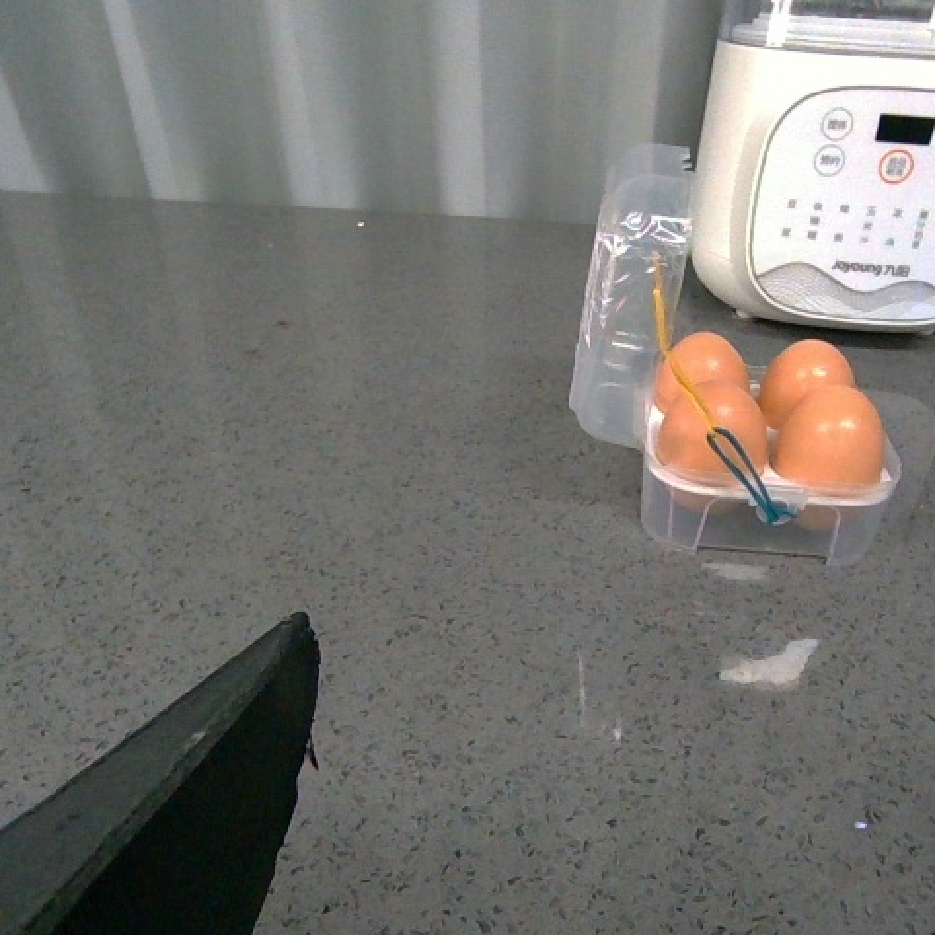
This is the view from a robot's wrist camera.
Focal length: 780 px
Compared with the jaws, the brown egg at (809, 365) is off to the right.
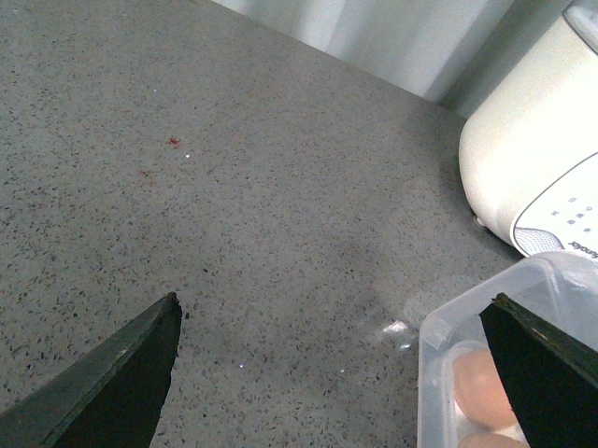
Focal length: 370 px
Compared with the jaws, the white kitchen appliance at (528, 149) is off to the right.
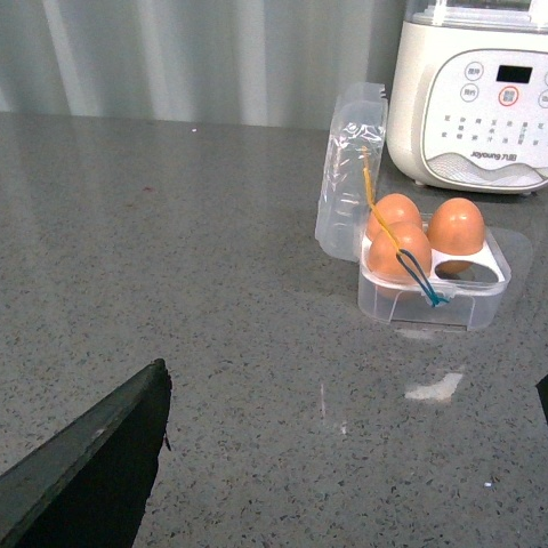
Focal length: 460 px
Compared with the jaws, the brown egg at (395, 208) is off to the right.
